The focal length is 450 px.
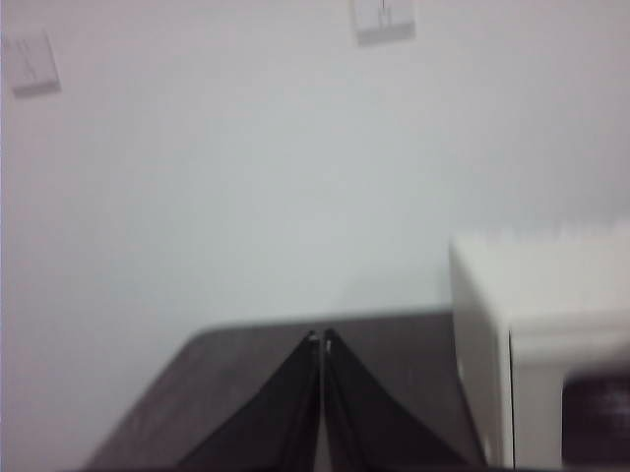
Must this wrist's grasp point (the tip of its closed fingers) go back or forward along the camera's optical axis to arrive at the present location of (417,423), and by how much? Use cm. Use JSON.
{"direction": "back", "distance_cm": 4.7}

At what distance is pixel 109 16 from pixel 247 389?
0.588 meters

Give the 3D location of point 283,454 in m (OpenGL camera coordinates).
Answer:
(-0.007, -0.037, -0.077)

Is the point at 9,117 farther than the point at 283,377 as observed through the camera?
Yes

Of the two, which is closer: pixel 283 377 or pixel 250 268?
pixel 283 377

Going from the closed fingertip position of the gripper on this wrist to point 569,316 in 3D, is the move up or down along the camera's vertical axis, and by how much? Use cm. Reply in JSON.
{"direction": "down", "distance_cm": 2.2}

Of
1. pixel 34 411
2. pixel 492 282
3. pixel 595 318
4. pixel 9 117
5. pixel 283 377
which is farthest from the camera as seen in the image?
pixel 34 411

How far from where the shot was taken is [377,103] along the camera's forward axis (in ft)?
2.226

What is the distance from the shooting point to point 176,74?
2.257ft

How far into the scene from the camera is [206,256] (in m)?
0.768

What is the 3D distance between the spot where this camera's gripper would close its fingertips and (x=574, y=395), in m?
0.265

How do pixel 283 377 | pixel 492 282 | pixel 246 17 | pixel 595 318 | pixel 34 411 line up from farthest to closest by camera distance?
pixel 34 411, pixel 246 17, pixel 492 282, pixel 595 318, pixel 283 377

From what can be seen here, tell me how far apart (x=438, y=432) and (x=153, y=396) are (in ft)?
1.301

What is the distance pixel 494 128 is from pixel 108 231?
0.648 metres

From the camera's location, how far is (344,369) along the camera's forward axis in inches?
3.74

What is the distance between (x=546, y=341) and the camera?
297mm

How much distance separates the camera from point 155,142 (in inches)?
28.28

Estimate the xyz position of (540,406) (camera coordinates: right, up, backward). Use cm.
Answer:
(15.2, -11.9, -31.4)

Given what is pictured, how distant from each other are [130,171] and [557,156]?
0.669 m

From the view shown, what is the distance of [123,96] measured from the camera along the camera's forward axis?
70.3 centimetres

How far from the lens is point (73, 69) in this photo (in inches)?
27.43

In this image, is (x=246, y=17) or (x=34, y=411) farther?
(x=34, y=411)

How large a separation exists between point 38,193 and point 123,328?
275mm

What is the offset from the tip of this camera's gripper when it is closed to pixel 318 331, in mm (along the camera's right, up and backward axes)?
(-8, -130, -621)

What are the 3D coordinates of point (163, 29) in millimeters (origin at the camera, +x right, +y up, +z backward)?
(-237, 311, -672)

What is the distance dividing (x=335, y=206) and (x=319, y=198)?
0.029 meters

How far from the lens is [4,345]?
846 mm
